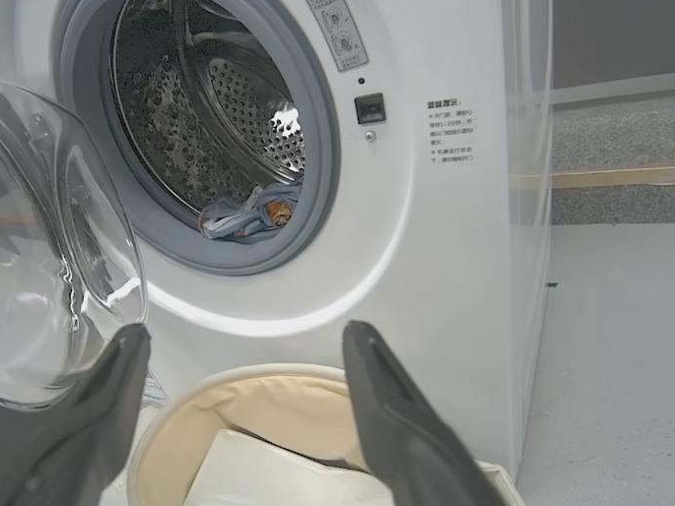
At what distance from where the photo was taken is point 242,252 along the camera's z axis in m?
0.567

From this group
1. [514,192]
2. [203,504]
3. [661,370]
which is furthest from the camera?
[661,370]

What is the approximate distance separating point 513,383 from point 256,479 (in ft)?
1.008

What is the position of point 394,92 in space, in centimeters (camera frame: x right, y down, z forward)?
(4.1, -12.3, 38.5)

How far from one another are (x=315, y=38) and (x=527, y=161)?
0.214 meters

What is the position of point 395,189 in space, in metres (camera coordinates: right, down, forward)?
(0.047, -0.053, 0.427)

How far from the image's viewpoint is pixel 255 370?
572 mm

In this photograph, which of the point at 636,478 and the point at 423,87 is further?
the point at 636,478

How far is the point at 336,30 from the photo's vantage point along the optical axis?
1.226 feet

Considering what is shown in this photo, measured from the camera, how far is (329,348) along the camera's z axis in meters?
0.545

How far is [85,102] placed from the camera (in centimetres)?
51.0

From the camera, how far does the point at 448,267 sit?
43.5 cm

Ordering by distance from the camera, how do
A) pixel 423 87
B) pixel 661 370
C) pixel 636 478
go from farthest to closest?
pixel 661 370
pixel 636 478
pixel 423 87

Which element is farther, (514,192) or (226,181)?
(226,181)

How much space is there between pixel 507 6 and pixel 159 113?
0.463 meters

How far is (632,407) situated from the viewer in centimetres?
68.9

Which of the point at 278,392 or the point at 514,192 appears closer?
the point at 514,192

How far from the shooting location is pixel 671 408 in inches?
26.77

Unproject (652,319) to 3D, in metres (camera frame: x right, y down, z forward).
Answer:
(0.467, 0.101, 0.810)

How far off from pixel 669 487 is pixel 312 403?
40.8 cm

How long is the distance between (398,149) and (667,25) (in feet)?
3.211

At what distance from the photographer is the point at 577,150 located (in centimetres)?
105.2

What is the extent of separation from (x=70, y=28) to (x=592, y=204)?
939 millimetres
